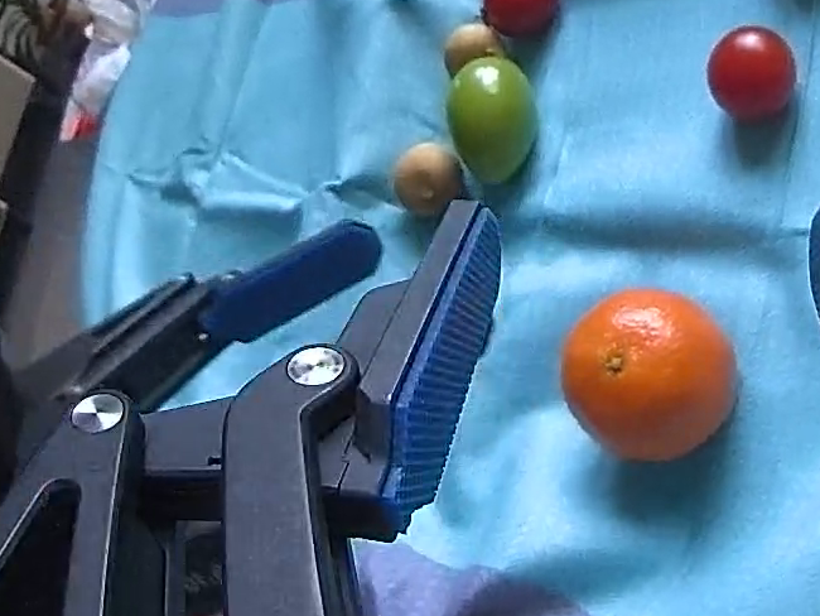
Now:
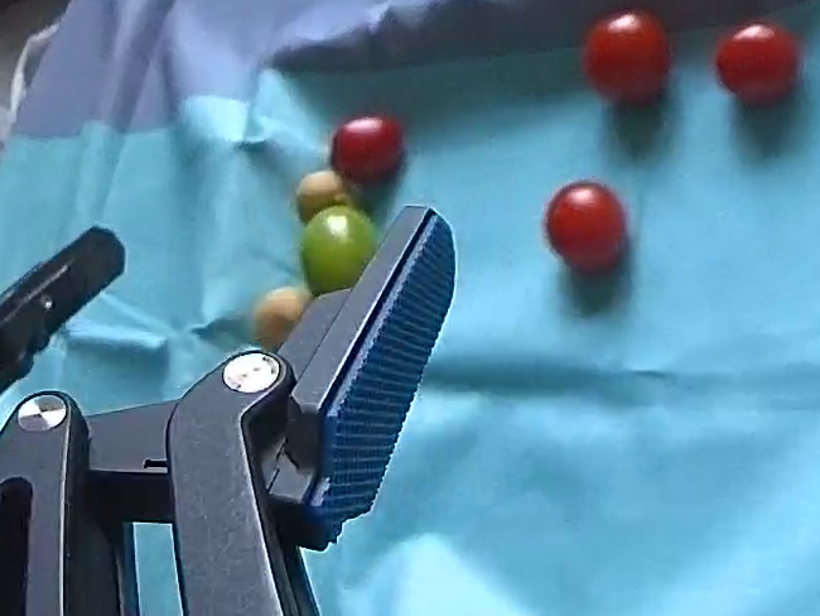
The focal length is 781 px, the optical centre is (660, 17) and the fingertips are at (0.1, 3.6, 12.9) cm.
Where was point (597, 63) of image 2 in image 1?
out of view
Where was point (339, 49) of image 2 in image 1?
out of view
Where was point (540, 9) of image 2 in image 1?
out of view
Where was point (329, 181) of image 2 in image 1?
[481, 33]
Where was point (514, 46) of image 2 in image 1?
out of view
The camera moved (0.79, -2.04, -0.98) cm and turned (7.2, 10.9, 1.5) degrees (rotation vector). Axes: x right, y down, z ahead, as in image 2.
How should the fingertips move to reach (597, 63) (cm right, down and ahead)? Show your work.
Same point in image 1: out of view, so can't triangulate
Depth ~ 27.1 cm
Right of the camera = (x - centre x) * depth / focal length = (597 - 660) * 27.1 / 781 = -2.2 cm
Down from the camera = (y - centre y) * depth / focal length = (63 - 17) * 27.1 / 781 = 1.6 cm
Offset = (right, down, depth) - fingertips = (-2.2, 1.6, 27.1) - (0.1, 3.6, 12.9) = (-2.3, -2.0, 14.2) cm
If I closed now, would that point be between the fingertips? no
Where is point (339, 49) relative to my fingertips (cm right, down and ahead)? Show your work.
Same point in image 1: out of view, so can't triangulate
Depth ~ 31.9 cm
Right of the camera ~ -13.9 cm
Down from the camera ~ 1.4 cm
Offset = (right, down, depth) - fingertips = (-13.9, 1.4, 31.9) - (0.1, 3.6, 12.9) = (-14.0, -2.2, 19.0) cm
If I closed now, would that point be between the fingertips? no
